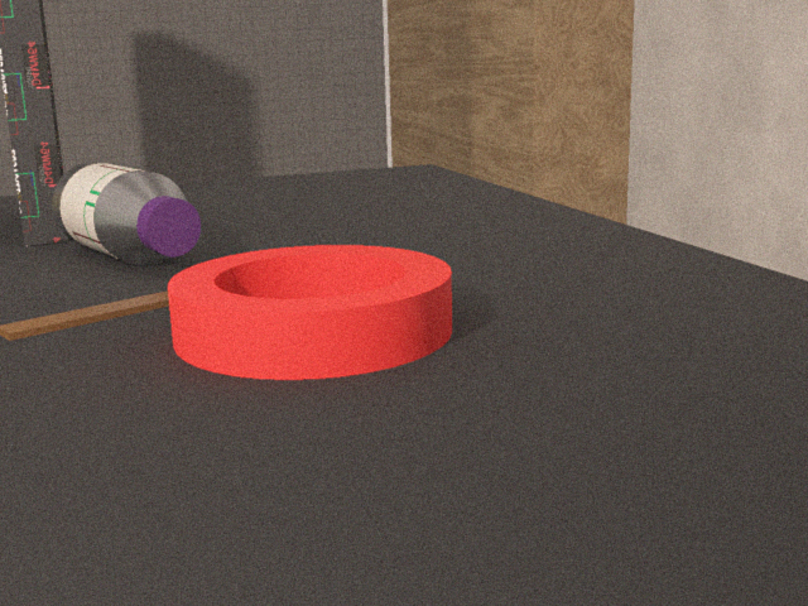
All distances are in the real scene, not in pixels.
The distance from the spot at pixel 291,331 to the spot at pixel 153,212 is 17.8 centimeters.
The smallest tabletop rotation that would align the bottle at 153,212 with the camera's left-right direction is 51°.
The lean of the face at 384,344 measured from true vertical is 0°.
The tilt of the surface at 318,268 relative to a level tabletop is 90°.
